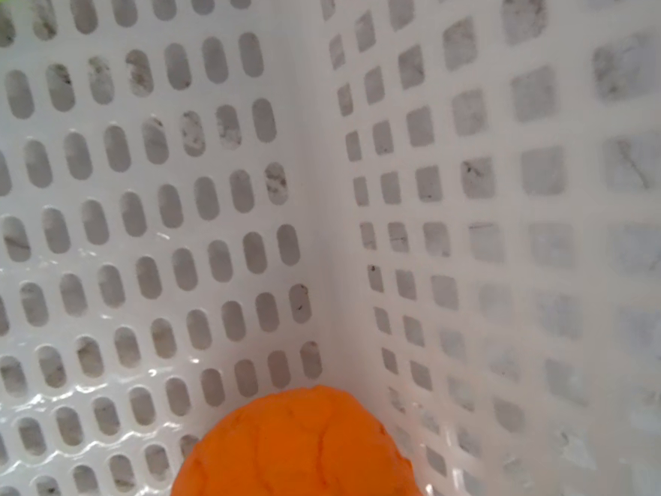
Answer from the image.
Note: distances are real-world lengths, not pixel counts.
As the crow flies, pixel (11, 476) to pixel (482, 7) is 0.16 meters.
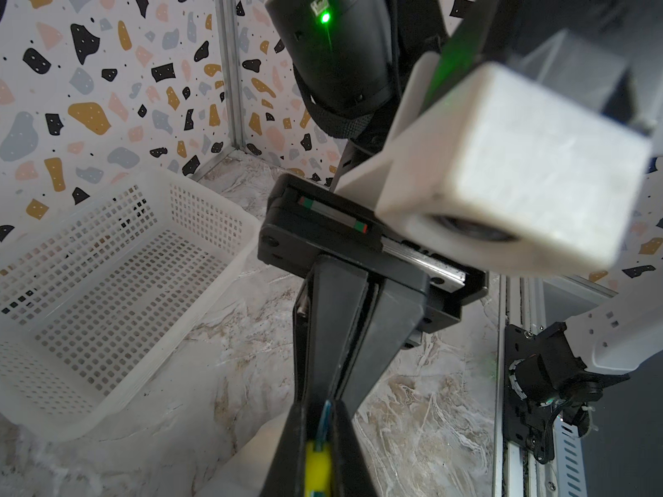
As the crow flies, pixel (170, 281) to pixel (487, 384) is 0.57 meters.
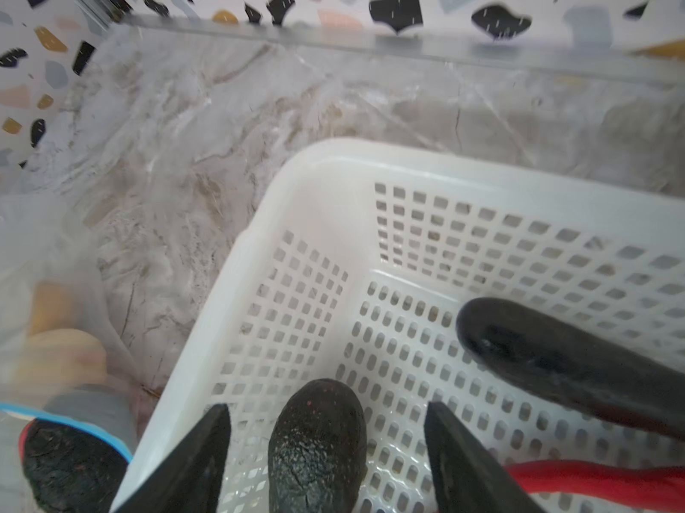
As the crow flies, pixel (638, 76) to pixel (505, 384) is 0.24 meters.
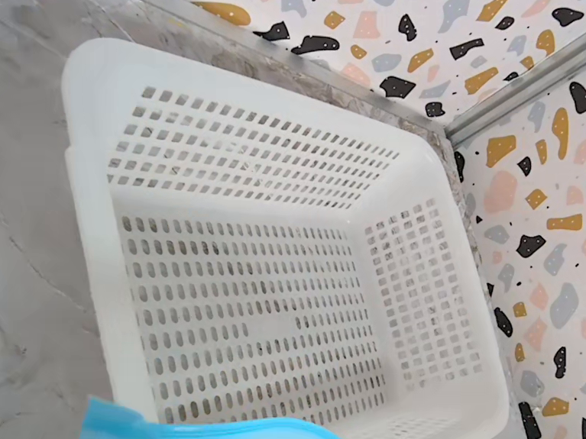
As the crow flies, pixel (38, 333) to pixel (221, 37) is 0.32 meters.
